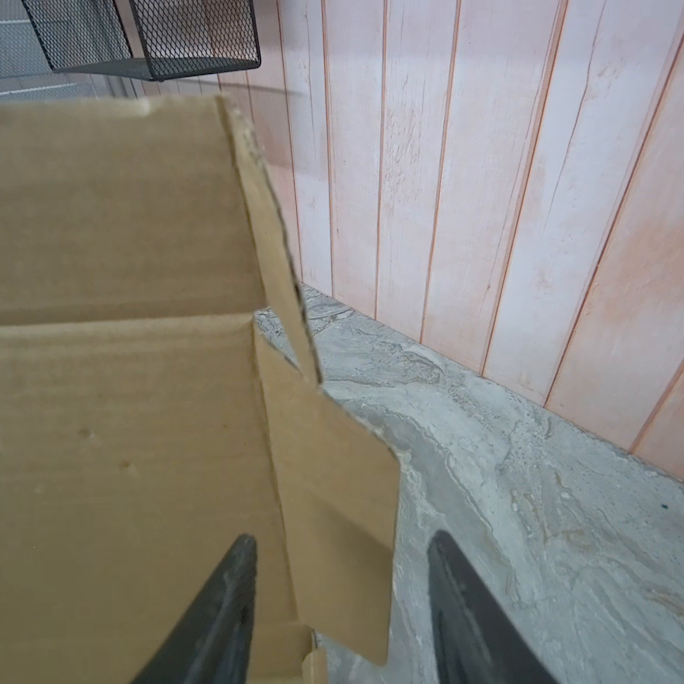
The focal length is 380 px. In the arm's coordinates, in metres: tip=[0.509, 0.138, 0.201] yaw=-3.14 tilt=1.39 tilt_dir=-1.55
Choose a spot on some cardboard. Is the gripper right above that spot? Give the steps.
Cardboard: pixel (69, 421)
Where the gripper would land: below the picture
Gap right in the picture ≈ -0.070 m
Gap up in the picture ≈ 0.024 m
Picture right, in the arm's axes = (cos(yaw), sin(yaw)) = (cos(-3.14), sin(-3.14)) = (-1.000, -0.002)
Picture up, in the arm's axes = (-sin(yaw), cos(yaw)) = (0.002, -1.000)
Move = gap right × picture right + gap up × picture up = -0.070 × (-1.000, -0.002) + 0.024 × (0.002, -1.000) = (0.070, -0.024) m
Goal = tip + move = (0.509, 0.138) + (0.070, -0.024) = (0.579, 0.114) m
Length of the move = √(0.070² + (-0.024)²) = 0.074 m
Lined up (within 0.02 m)? 0.074 ≥ 0.02, so no
